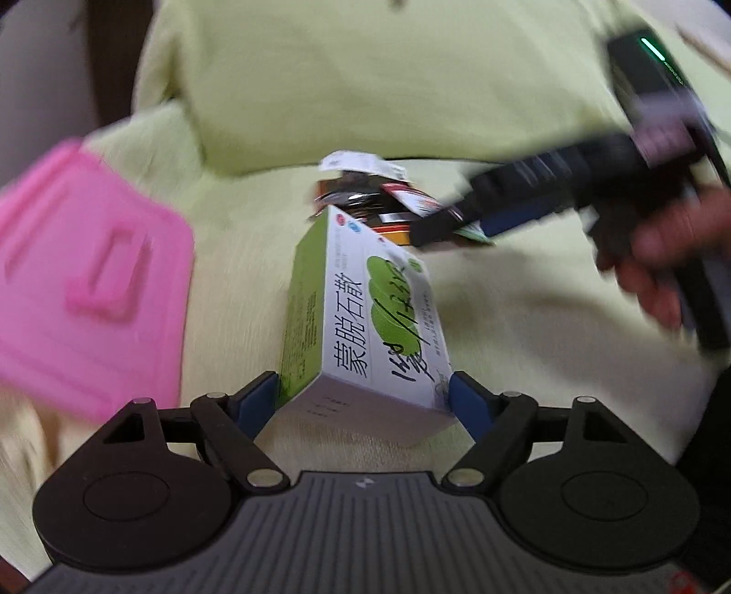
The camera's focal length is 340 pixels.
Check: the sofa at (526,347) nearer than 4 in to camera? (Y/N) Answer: N
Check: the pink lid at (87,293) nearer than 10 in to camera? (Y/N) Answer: Y
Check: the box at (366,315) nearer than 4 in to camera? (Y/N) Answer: N
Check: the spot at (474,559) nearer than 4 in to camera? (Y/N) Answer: Y
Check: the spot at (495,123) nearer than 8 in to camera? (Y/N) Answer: N
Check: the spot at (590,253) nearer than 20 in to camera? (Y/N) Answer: Y
